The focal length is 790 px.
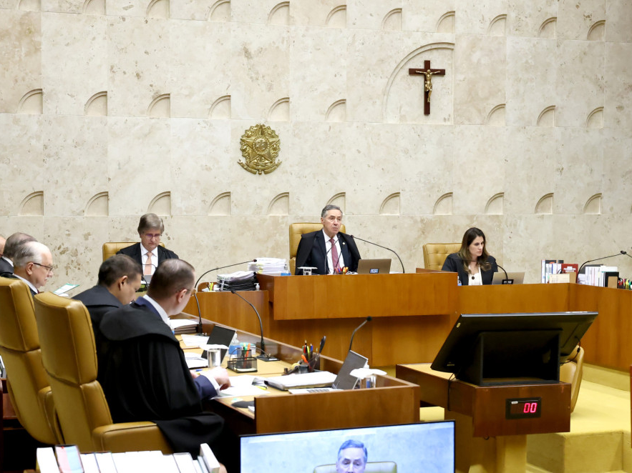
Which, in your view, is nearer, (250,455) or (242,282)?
(250,455)

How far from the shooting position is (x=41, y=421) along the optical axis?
134 inches

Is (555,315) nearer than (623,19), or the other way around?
(555,315)

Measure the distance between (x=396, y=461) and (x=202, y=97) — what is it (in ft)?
21.0

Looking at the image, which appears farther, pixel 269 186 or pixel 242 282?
pixel 269 186

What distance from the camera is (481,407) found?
324 cm

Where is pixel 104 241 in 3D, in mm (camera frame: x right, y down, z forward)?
(-2127, 54, 7988)

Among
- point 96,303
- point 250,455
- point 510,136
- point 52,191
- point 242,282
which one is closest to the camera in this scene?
point 250,455

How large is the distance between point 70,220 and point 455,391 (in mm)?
5500

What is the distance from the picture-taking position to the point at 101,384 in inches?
116

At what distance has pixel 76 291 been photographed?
820cm

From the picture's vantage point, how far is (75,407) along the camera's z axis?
114 inches

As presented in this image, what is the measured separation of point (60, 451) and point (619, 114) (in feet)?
30.8

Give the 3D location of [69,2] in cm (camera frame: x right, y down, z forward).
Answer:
(-244, -231, 785)

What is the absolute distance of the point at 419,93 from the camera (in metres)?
8.98

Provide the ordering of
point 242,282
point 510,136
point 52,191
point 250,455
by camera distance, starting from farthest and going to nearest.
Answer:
point 510,136, point 52,191, point 242,282, point 250,455

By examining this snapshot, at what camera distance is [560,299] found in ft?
22.5

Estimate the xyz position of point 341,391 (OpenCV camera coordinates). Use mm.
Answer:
(90, 554, 2843)

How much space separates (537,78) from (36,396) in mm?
7523

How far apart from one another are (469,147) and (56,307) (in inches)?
275

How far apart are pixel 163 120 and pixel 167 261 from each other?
516 cm

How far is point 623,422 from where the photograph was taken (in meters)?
4.85

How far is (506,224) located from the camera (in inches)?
365
